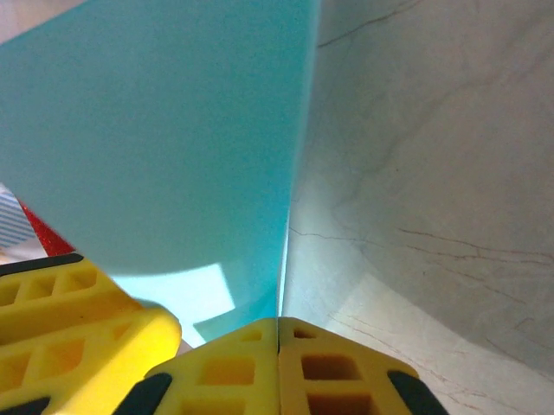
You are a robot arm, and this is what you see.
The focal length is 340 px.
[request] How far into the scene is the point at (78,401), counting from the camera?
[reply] 80 millimeters.
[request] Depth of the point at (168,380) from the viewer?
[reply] 62 millimeters.
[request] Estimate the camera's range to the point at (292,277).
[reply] 127 millimeters.
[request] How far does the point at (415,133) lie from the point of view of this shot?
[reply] 73 millimeters.
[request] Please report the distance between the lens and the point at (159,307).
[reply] 108 millimeters.
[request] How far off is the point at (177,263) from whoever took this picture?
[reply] 106 millimeters.
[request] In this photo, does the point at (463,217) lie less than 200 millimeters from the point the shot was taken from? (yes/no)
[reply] Yes.
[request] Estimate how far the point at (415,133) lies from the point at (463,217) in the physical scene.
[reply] 21 millimeters.
